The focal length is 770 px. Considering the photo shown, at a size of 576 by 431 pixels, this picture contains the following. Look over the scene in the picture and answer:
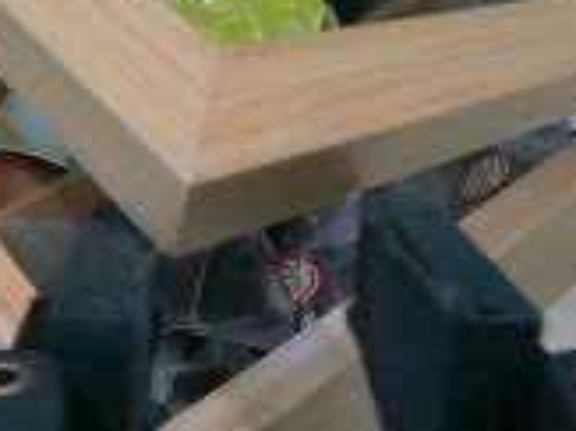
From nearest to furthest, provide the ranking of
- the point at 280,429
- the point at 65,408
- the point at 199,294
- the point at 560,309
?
the point at 65,408
the point at 280,429
the point at 199,294
the point at 560,309

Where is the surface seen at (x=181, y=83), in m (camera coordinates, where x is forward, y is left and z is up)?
(0.094, 0.013, 0.016)

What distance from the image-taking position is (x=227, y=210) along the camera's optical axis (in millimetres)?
87

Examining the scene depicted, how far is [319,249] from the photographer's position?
20.3cm

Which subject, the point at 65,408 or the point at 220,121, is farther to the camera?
the point at 220,121

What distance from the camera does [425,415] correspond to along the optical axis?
79mm

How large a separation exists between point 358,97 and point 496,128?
38 millimetres

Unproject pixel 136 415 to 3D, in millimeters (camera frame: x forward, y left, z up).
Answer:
(74, 15, -20)

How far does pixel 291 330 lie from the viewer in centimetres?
18.6

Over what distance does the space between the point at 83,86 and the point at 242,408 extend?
0.081 metres

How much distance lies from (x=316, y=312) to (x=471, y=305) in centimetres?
11.7

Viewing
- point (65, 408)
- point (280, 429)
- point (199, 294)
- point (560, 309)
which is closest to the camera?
point (65, 408)

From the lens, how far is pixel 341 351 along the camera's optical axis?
0.159 m

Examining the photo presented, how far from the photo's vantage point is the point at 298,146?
0.090 metres

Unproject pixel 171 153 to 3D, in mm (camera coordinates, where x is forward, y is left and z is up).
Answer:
(83, 13, 7)

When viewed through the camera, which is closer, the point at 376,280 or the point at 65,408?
the point at 65,408

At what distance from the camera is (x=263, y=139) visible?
9.0cm

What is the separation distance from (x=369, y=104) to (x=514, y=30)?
71mm

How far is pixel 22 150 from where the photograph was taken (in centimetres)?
21.3

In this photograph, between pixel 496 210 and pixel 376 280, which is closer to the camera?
pixel 376 280

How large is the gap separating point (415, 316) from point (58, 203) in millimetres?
124

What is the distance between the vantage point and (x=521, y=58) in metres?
0.144

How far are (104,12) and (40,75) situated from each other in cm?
1.7
